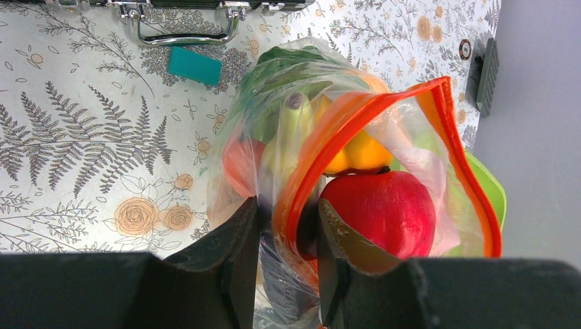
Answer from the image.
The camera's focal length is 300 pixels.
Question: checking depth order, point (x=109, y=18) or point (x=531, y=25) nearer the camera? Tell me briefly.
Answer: Point (x=109, y=18) is closest.

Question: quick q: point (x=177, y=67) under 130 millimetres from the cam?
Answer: No.

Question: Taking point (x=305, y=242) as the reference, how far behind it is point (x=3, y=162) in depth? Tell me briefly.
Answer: About 96 millimetres further away.

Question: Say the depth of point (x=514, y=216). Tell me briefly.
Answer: Its depth is about 606 millimetres.

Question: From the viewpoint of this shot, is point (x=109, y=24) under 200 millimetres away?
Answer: No.

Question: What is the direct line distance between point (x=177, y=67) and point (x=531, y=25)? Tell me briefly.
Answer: roughly 736 millimetres

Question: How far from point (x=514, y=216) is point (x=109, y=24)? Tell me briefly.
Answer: I'd say 752 millimetres.

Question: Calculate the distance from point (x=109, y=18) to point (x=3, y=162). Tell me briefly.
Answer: My estimate is 151 millimetres.

